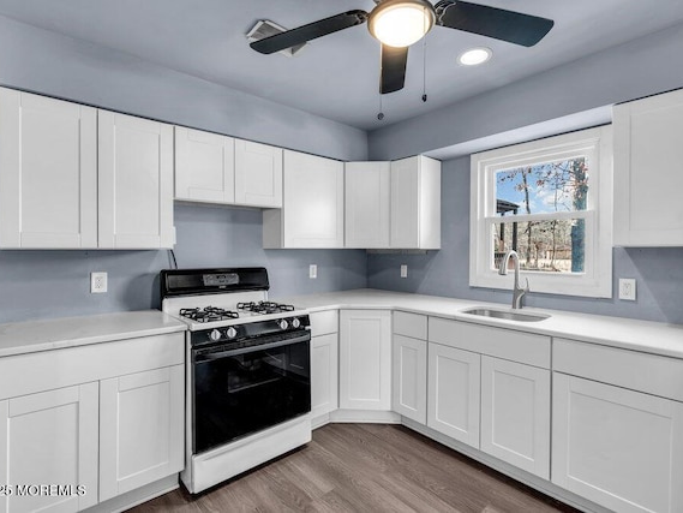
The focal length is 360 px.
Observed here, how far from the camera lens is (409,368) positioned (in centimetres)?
263

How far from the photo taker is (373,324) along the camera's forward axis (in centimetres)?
276

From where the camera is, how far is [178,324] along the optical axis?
81.0 inches

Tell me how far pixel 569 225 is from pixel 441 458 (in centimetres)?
182

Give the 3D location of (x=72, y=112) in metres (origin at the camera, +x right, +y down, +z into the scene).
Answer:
(-1.44, -0.77, 1.99)

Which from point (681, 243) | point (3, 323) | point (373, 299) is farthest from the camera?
point (373, 299)

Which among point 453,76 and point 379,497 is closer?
point 379,497

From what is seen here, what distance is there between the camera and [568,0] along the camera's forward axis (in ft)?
5.49

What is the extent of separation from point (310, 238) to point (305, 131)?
0.94m

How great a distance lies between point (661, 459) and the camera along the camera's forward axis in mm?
1544

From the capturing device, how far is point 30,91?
1991mm

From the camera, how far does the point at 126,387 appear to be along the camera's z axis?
1.89 m

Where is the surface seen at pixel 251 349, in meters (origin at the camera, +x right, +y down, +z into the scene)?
(-0.54, 0.56, 2.21)

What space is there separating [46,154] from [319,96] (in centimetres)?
179

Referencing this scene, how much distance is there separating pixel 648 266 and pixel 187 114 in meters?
3.08

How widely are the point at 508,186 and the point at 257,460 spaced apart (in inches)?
105

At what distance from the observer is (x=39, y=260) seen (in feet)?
7.05

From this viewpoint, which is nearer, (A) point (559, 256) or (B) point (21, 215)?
(B) point (21, 215)

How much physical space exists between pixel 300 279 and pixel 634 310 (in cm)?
244

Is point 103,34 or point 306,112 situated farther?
point 306,112

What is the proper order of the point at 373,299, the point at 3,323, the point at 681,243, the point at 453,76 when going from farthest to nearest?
the point at 373,299
the point at 453,76
the point at 3,323
the point at 681,243

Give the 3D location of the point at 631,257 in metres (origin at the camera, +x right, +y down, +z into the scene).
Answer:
(1.77, 0.01, 2.17)

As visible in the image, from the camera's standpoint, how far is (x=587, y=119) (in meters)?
2.27
